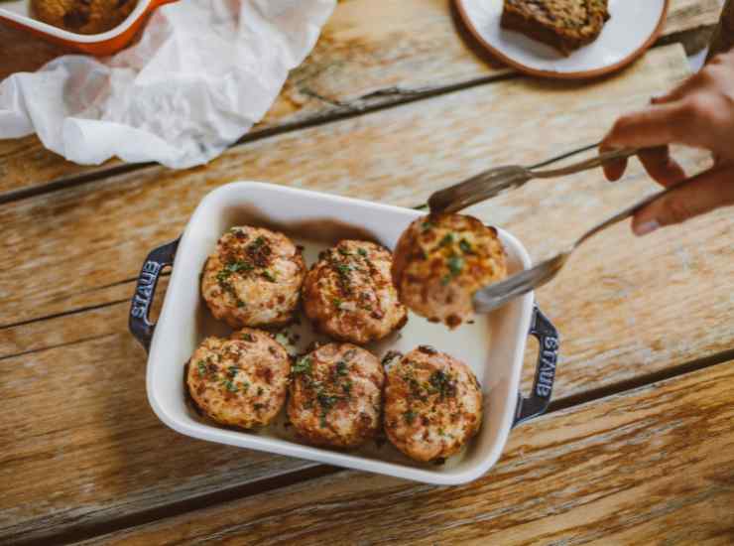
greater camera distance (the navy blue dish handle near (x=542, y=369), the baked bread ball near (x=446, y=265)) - the navy blue dish handle
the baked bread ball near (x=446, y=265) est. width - 74 millimetres
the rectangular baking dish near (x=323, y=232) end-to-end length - 323 millimetres
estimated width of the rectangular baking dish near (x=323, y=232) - 201 millimetres
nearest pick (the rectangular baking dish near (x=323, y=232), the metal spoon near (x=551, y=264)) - the metal spoon
